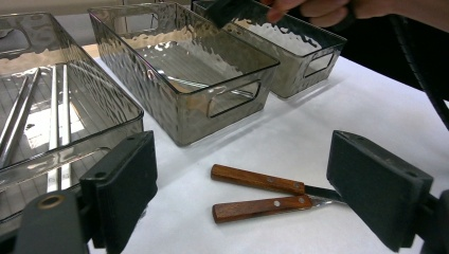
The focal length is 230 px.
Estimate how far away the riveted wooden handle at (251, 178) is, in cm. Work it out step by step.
Actual size ≈ 9.8 cm
Edges: (211, 171), (304, 189)
Size in pixels = √((304 - 211)² + (189 - 171)²) = 95 px
Distance = focal length × actual size / size in pixels = 230 × 9.8 / 95 = 23.7 cm
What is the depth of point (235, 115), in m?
0.302
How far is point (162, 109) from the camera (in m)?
0.262
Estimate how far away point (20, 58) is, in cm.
32.2
